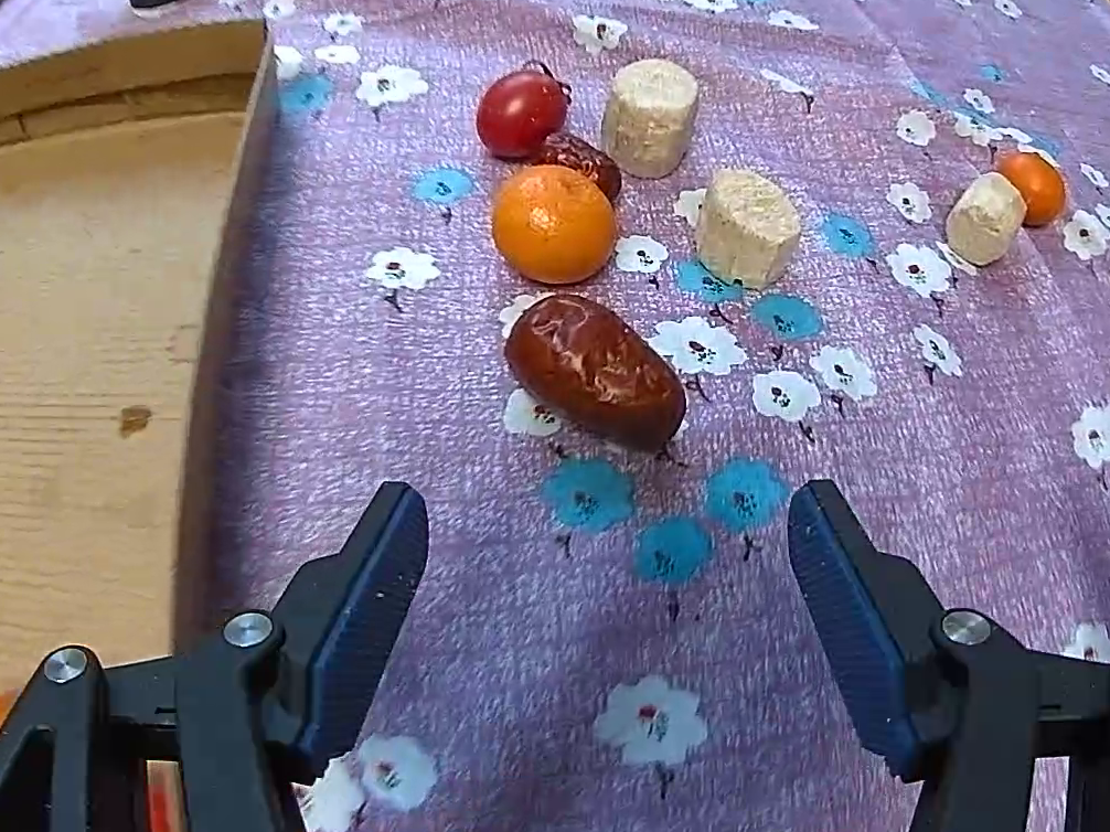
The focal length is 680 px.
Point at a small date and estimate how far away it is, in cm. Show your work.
Position in the image: (583, 159)
Edge pixels: (543, 143), (622, 182)
Span in the image = sqrt((622 - 543)^2 + (182 - 143)^2) = 88 px
Physical span ≈ 2.9 cm
Depth = focal length * physical span / span in the image = 680 * 2.9 / 88 = 22.4 cm
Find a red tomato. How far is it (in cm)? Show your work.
Position in the image: (520, 114)
Edge pixels: (486, 148), (556, 78)
Span in the image = sqrt((556 - 486)^2 + (148 - 78)^2) = 99 px
Physical span ≈ 3.4 cm
Depth = focal length * physical span / span in the image = 680 * 3.4 / 99 = 23.4 cm
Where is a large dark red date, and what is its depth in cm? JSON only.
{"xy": [595, 371], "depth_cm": 16.3}
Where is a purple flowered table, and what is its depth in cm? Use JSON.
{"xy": [861, 33], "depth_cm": 32.4}
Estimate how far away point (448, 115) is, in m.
0.246
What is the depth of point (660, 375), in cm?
16.6
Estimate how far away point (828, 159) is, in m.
0.257
